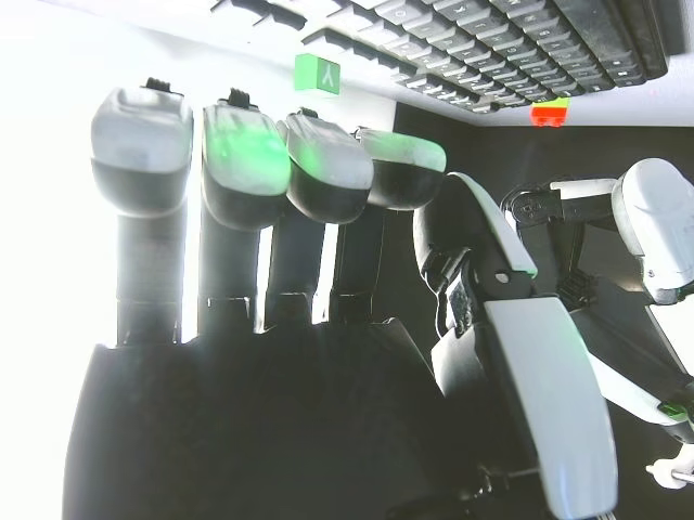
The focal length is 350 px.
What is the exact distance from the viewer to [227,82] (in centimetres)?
33.9

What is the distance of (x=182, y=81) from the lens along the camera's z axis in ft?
1.037

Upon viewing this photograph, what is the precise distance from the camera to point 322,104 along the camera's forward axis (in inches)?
16.56
